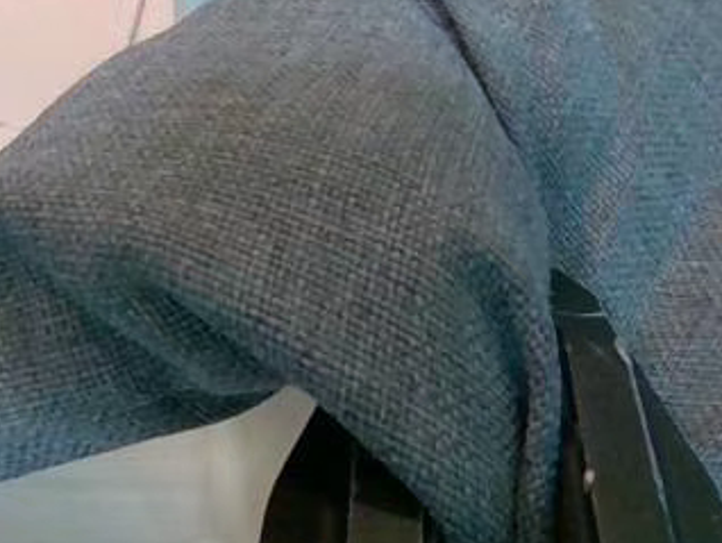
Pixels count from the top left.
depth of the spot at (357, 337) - 7.1 centimetres
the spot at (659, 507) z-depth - 6.9 centimetres
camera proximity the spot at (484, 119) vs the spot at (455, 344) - the spot at (455, 344)
